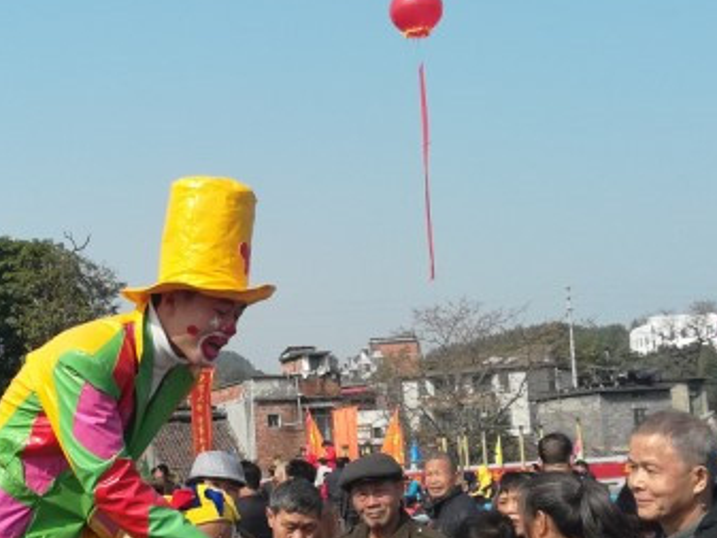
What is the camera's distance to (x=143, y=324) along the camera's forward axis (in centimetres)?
422

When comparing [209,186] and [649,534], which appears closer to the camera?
[209,186]

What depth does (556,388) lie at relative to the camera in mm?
58535

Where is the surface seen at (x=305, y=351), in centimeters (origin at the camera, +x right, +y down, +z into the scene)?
(-213, 331, 5814)

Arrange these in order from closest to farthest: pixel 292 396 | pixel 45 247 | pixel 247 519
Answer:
1. pixel 247 519
2. pixel 45 247
3. pixel 292 396

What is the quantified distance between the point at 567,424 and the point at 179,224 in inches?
1915

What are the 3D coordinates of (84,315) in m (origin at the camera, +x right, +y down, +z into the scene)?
(-6.29, 1.07, 33.24)

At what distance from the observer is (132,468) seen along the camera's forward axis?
13.3 feet

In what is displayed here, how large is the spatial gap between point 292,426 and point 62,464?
47.0 meters

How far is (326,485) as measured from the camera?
1267cm

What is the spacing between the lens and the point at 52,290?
111 feet

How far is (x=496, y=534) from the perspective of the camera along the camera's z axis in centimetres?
591

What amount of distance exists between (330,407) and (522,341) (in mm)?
9996

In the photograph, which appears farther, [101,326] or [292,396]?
[292,396]

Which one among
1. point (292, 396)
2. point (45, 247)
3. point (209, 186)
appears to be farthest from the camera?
point (292, 396)

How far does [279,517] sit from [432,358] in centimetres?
4365

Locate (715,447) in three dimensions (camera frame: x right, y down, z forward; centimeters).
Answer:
(114, 57, 473)

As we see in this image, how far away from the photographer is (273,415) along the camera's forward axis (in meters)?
51.0

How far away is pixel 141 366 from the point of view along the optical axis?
4237mm

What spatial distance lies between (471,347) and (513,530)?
4354 cm

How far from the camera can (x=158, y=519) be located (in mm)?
3911

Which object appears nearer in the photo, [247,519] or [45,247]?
[247,519]

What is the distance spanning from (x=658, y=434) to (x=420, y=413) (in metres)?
42.2
